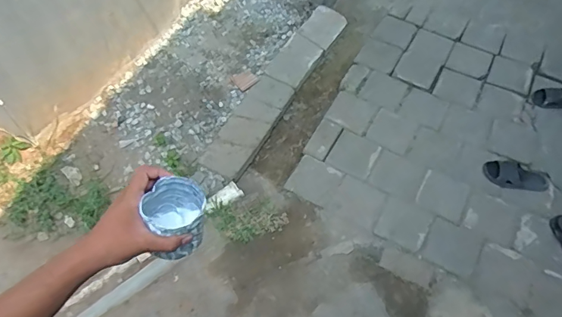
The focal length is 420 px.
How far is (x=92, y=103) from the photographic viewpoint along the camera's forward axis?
1884 millimetres

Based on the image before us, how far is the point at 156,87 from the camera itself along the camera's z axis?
198.2 cm

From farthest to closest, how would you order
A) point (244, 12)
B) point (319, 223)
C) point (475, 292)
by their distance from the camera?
point (244, 12)
point (319, 223)
point (475, 292)

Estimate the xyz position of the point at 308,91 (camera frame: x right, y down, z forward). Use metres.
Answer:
(0.140, -0.345, 2.189)

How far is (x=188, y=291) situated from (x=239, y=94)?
0.934 meters

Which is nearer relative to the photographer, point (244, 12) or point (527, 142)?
point (527, 142)

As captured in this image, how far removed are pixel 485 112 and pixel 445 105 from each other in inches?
7.16

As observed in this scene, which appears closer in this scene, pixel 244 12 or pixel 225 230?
pixel 225 230

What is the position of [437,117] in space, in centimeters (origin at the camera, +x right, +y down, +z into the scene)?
(73.2, -19.3, 198.0)

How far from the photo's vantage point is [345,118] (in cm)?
199.7

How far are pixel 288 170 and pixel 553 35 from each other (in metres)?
1.639

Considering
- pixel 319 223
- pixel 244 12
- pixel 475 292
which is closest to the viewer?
pixel 475 292

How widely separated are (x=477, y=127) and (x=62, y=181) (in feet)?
5.906

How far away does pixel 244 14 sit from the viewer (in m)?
2.339

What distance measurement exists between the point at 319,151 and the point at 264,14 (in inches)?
36.16

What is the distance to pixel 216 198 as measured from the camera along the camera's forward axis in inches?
69.24

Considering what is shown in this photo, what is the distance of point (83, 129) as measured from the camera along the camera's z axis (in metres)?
1.847

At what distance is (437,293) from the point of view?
158.4 centimetres

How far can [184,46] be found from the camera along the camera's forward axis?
7.091 feet

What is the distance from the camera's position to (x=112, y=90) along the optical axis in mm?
1950

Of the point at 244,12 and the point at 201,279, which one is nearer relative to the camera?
the point at 201,279

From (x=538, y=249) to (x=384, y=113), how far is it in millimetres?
841

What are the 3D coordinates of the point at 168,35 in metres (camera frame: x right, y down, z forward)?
(-0.575, -0.630, 2.175)
